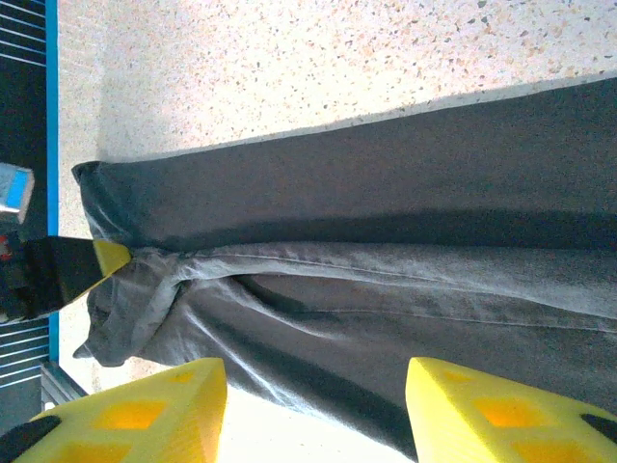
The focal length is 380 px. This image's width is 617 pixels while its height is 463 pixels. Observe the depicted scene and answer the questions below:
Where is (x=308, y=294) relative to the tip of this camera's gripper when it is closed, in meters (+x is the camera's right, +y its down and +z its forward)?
(-0.003, 0.010, 0.192)

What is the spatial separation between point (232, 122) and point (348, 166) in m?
0.127

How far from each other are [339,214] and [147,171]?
0.259 m

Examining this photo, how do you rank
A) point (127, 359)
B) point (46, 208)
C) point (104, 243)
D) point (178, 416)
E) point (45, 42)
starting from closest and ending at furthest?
point (178, 416)
point (104, 243)
point (127, 359)
point (45, 42)
point (46, 208)

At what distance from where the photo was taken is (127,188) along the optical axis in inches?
17.01

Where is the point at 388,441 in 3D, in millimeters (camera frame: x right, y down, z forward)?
(50, 132, 241)

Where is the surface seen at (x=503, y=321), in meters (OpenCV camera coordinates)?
(0.105, 0.047, 0.203)

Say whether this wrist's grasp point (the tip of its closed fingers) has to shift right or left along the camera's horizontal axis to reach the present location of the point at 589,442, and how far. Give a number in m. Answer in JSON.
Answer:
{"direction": "right", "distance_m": 0.040}

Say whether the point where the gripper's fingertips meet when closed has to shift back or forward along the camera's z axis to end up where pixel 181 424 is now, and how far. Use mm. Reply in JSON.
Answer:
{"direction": "back", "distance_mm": 29}

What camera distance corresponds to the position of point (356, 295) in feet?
0.852

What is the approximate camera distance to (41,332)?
2.211 ft

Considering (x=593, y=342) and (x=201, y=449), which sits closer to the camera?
(x=201, y=449)

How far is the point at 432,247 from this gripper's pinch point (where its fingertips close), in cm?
14.1

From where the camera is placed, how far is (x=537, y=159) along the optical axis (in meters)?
0.189

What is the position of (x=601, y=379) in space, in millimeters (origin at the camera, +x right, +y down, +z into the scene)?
(139, 69, 178)

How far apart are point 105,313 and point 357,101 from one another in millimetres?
394

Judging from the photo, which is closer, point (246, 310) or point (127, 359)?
point (246, 310)

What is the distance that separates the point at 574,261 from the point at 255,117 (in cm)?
24.1

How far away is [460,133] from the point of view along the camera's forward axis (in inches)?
8.31

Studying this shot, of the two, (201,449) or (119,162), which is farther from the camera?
(119,162)

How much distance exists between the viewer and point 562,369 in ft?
0.616

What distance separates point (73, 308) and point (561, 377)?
62.7 cm

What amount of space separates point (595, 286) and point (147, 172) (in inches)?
15.96

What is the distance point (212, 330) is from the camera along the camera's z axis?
1.134 ft

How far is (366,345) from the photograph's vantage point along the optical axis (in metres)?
0.257

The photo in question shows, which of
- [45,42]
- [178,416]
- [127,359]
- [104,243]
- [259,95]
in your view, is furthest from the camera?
[45,42]

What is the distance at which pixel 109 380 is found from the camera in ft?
1.682
